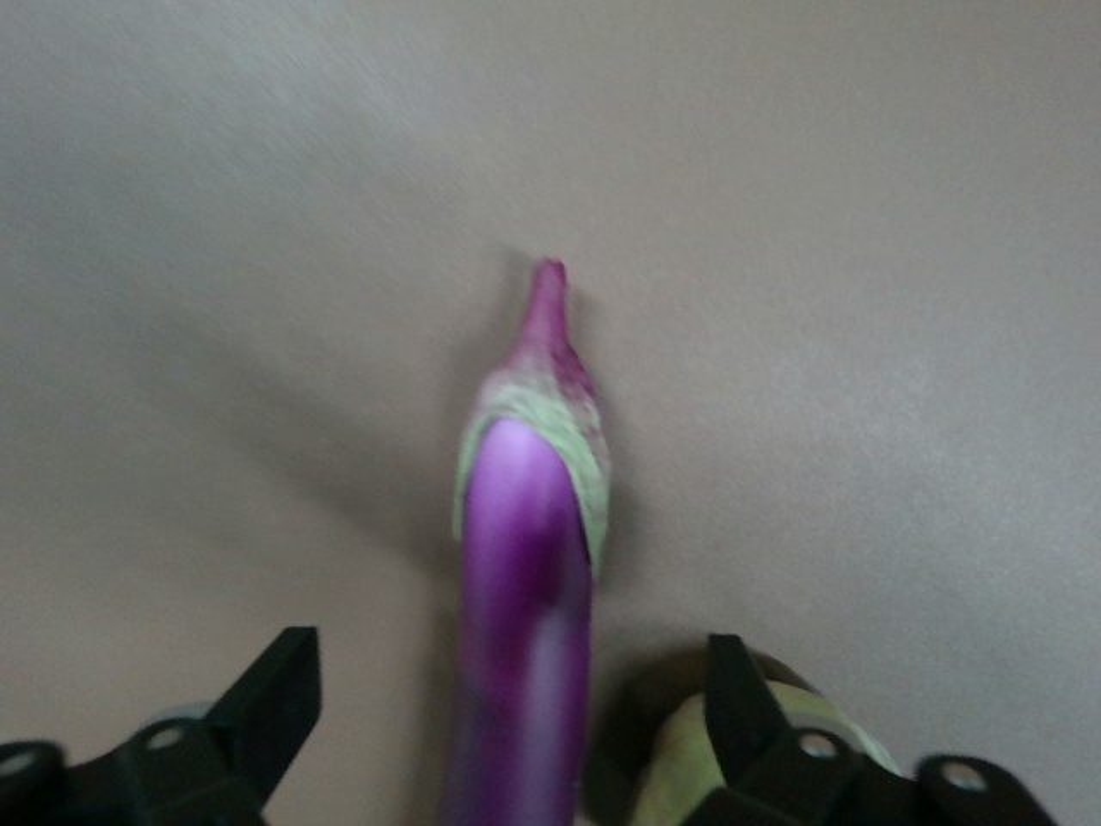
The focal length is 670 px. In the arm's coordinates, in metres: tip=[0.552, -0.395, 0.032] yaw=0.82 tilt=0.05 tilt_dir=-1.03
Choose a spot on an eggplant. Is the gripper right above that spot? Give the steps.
Eggplant: pixel (516, 603)
Going straight down, the gripper lands at: (514, 672)
Offset right in the image: about 0.002 m
Offset up in the image: about 0.020 m
Image right, in the arm's axes = (cos(yaw), sin(yaw)) = (cos(0.82), sin(0.82)) = (0.682, 0.731)
Image up, in the arm's axes = (-sin(yaw), cos(yaw)) = (-0.731, 0.682)
Move = offset right * image right + offset up * image up = 0.002 * (0.682, 0.731) + 0.020 * (-0.731, 0.682) = (-0.013, 0.015) m
Target = tip + move = (0.552, -0.395) + (-0.013, 0.015) = (0.539, -0.380) m
Distance to move = sqrt((-0.013)^2 + 0.015^2) = 0.01985 m
Lined up (within 0.02 m)? 0.01985 < 0.02, so yes
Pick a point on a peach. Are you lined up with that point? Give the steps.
Peach: pixel (678, 768)
Going straight down, the gripper lands at: (514, 672)
Offset right in the image: about 0.042 m
Offset up in the image: about -0.030 m
Image right, in the arm's axes = (cos(yaw), sin(yaw)) = (cos(0.82), sin(0.82)) = (0.682, 0.731)
Image up, in the arm's axes = (-sin(yaw), cos(yaw)) = (-0.731, 0.682)
Move = offset right * image right + offset up * image up = 0.042 * (0.682, 0.731) + (-0.030) * (-0.731, 0.682) = (0.051, 0.010) m
Target = tip + move = (0.552, -0.395) + (0.051, 0.010) = (0.603, -0.385) m
Distance to move = sqrt(0.051^2 + 0.010^2) = 0.052 m
Lined up (within 0.02 m)? 0.052 >= 0.02, so no
